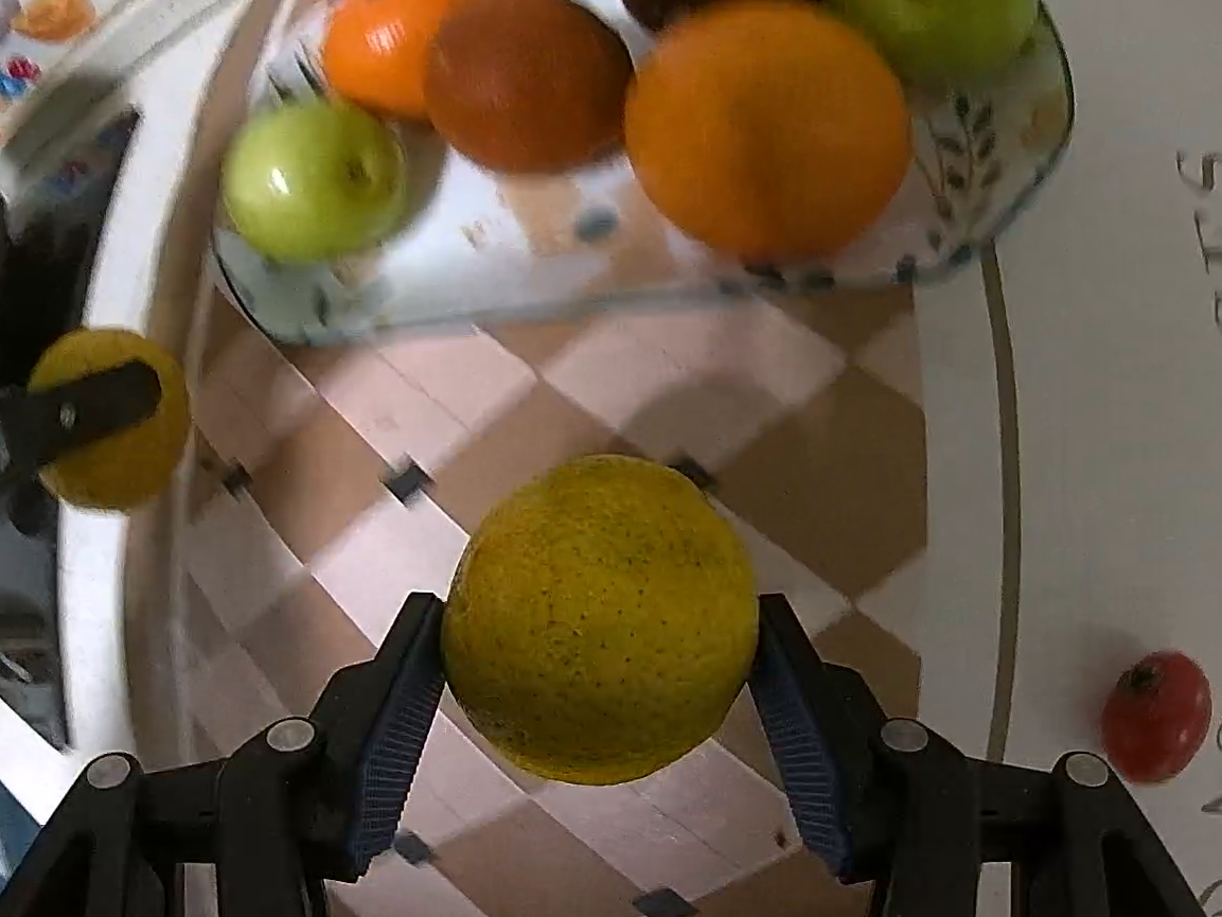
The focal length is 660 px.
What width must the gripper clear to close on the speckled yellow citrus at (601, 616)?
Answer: I'd estimate 2.1 in.
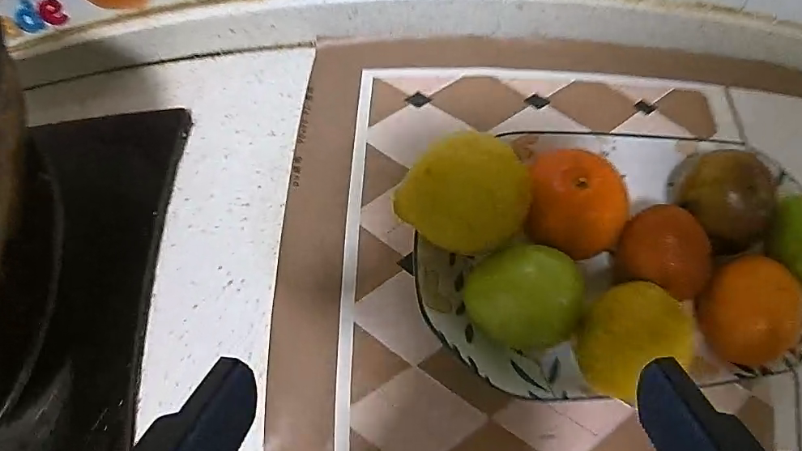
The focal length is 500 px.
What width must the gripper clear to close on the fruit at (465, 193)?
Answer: I'd estimate 2.3 in.
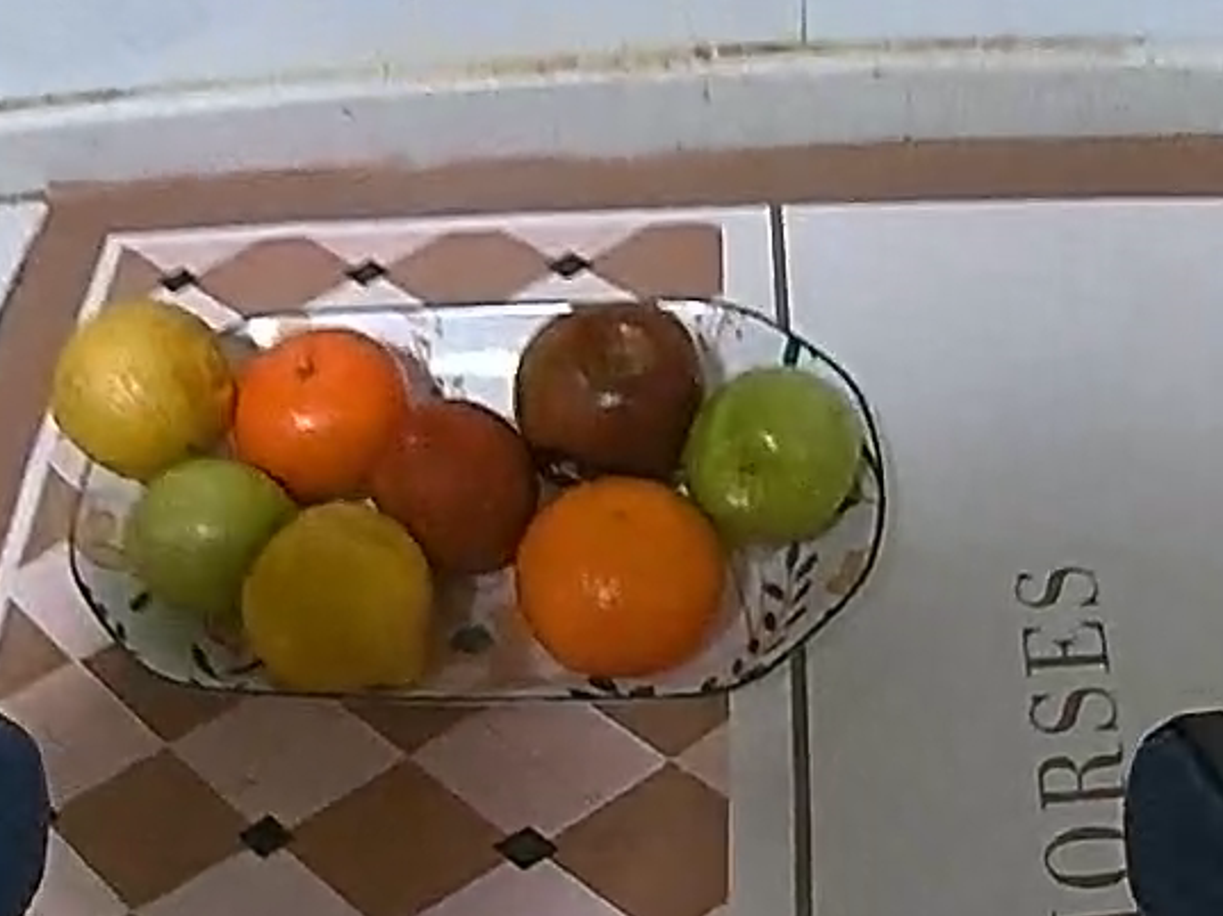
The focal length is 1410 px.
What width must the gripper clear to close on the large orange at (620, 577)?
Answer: I'd estimate 2.4 in.
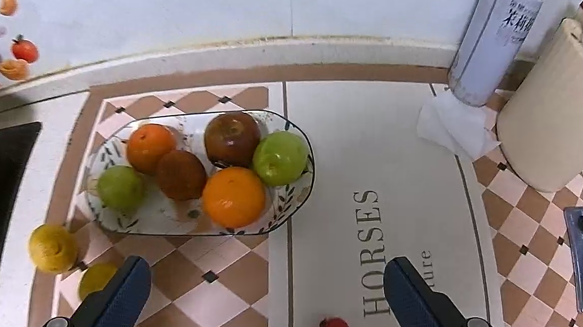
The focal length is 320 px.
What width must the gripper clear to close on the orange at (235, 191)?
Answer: I'd estimate 2.4 in.
